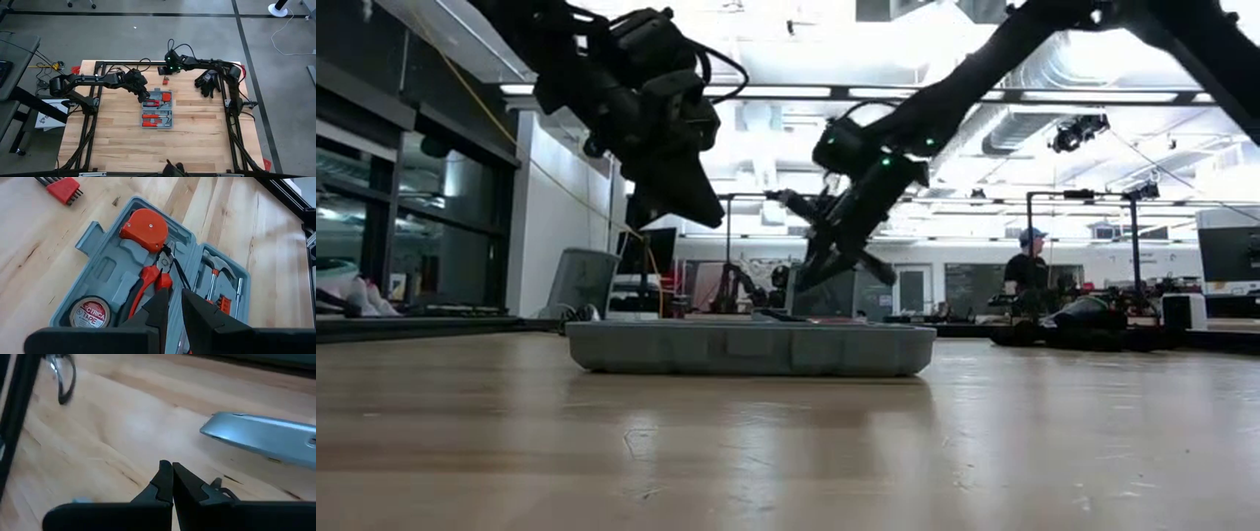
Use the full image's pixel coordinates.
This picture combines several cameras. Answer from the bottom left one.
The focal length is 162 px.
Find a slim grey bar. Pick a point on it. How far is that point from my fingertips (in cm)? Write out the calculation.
Where the fingertips would meet: at (174, 470), depth: about 10.9 cm
Slim grey bar: at (261, 440), depth: about 11.9 cm
Ahead = object depth - fingertip depth = 11.9 - 10.9 = 1.0 cm
Right of the fingertips: about 6.6 cm
Down from the fingertips: about -2.1 cm
Straight-line distance = sqrt(ahead^2 + right^2 + down^2) = sqrt(1.0^2 + 6.6^2 + (-2.1)^2) = 7.0 cm
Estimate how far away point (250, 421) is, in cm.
12.5
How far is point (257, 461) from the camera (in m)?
0.135
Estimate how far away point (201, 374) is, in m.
0.164
